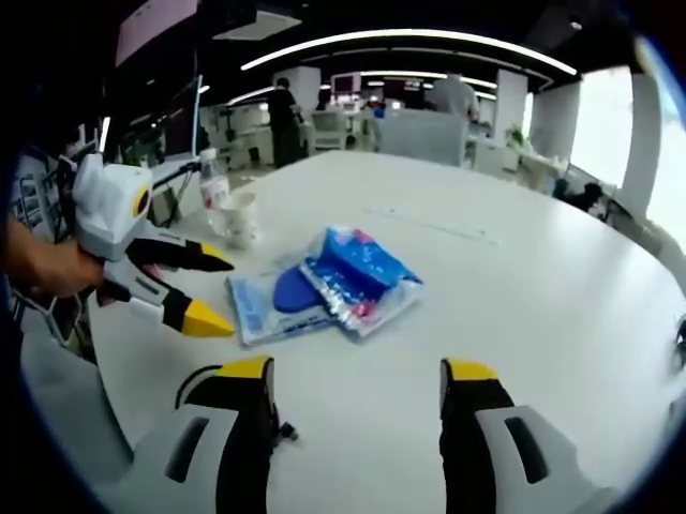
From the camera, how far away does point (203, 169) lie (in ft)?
1.092

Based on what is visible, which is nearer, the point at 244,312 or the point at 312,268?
the point at 244,312

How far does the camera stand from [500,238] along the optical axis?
392mm

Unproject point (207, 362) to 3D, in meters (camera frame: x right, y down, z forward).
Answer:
(-0.163, 0.113, 0.198)

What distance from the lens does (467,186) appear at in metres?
0.631

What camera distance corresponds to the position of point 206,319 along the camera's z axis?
0.494ft

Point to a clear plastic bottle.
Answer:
[214, 187]

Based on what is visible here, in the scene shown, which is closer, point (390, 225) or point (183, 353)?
point (183, 353)

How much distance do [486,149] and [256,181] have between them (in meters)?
2.736

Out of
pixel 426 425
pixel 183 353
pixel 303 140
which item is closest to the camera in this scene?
pixel 426 425

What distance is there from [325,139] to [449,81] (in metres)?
1.681

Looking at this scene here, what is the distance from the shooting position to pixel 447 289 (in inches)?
11.30

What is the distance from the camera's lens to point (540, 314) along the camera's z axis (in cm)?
23.7

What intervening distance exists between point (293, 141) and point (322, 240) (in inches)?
135.38

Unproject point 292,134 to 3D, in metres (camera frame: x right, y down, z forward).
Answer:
(-0.933, -1.951, 3.007)

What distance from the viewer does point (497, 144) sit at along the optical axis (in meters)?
2.224

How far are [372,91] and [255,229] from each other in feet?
18.163

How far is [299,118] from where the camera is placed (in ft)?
9.602

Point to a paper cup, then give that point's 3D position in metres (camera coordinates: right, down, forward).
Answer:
[238,220], at (-0.185, -0.067, 0.330)
